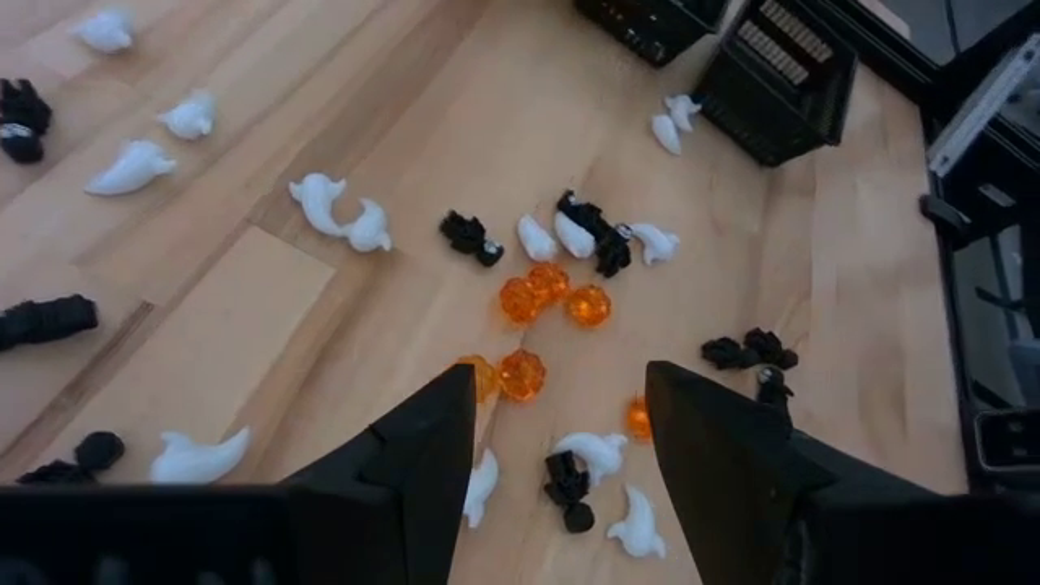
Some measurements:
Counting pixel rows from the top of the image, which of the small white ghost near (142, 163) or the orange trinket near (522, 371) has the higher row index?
the orange trinket

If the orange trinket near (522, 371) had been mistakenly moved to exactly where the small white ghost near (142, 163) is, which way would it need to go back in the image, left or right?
right

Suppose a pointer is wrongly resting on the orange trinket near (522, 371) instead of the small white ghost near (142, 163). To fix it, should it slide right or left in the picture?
left

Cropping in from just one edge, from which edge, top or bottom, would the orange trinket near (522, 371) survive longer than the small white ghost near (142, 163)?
top

